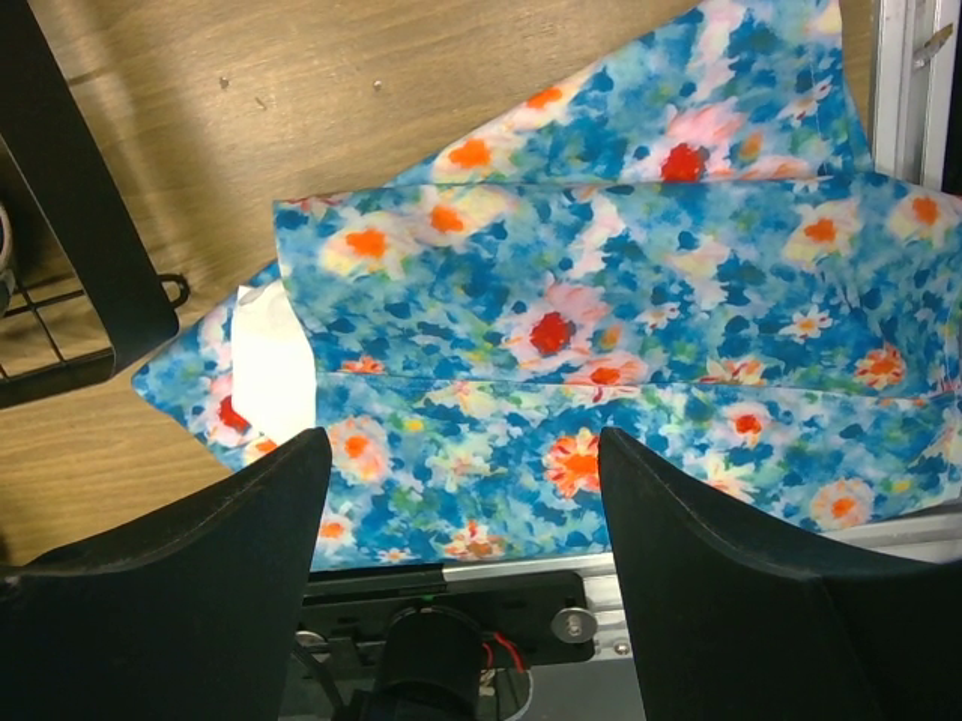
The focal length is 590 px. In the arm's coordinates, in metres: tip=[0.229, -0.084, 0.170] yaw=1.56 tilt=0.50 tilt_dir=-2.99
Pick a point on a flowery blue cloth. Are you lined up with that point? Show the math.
Flowery blue cloth: pixel (552, 284)
Spot straight below the gripper: (495, 299)
Error right in the image ≈ 0.026 m
Error up in the image ≈ 0.004 m
Image right, in the arm's axes = (cos(yaw), sin(yaw)) = (cos(1.56), sin(1.56)) = (0.011, 1.000)
Image up, in the arm's axes = (-sin(yaw), cos(yaw)) = (-1.000, 0.011)
Move = error right × image right + error up × image up = 0.026 × (0.011, 1.000) + 0.004 × (-1.000, 0.011) = (-0.004, 0.026) m
Target = tip + move = (0.229, -0.084) + (-0.004, 0.026) = (0.225, -0.058) m
Distance to move = √((-0.004)² + 0.026²) = 0.026 m
Lined up (within 0.02 m)? 0.026 ≥ 0.02, so no
